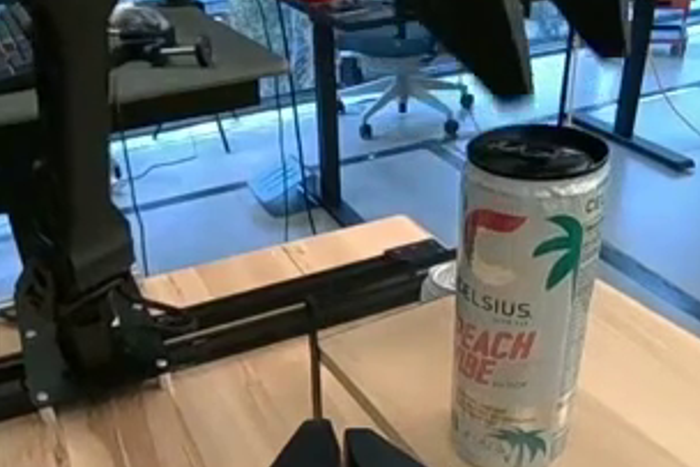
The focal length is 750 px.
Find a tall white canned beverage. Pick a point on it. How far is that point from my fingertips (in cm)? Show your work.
Where the fingertips would meet: pixel (359, 451), depth: about 10.9 cm
Tall white canned beverage: pixel (535, 164), depth: about 28.9 cm
Forward = object depth - fingertip depth = 28.9 - 10.9 = 18.0 cm
Right of the fingertips: about 8.6 cm
Down from the fingertips: about -8.0 cm
Straight-line distance = sqrt(forward^2 + right^2 + down^2) = sqrt(18.0^2 + 8.6^2 + (-8.0)^2) = 21.5 cm
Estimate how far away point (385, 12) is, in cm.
234.1
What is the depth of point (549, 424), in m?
0.343
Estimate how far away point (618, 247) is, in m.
2.472
